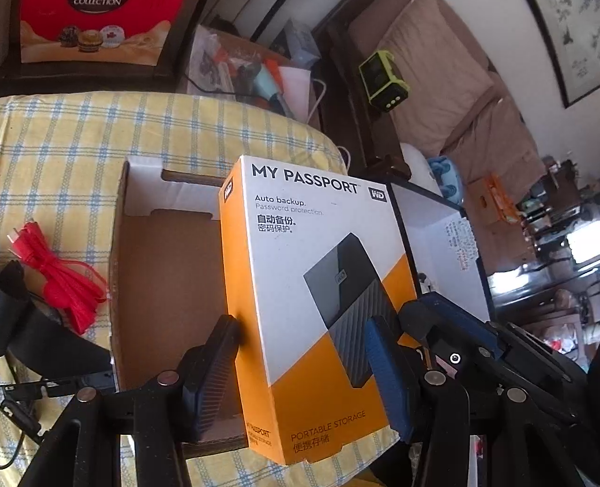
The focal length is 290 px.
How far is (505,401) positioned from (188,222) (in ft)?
0.761

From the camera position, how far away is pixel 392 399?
7.6cm

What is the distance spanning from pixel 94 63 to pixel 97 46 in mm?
39

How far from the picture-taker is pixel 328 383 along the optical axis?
0.363 feet

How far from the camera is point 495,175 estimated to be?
1300 millimetres

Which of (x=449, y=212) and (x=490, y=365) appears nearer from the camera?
(x=490, y=365)

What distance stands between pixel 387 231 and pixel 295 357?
9.1 cm

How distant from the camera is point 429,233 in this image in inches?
23.76

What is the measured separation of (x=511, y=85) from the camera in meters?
1.116

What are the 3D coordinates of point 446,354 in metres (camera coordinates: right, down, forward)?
(0.069, 0.052, 0.117)

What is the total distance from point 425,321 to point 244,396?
9.3 centimetres

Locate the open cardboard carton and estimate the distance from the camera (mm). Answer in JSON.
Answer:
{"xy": [164, 284], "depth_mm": 196}

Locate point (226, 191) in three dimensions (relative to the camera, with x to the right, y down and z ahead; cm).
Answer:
(-3.7, -2.6, 14.2)

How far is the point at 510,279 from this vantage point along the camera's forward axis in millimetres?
2970

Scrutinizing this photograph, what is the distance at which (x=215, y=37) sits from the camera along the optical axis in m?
0.496

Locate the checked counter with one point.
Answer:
[46, 157]

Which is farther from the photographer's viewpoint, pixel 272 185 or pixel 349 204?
pixel 349 204

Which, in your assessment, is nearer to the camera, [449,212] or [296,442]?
[296,442]

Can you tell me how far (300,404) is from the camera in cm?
10.1
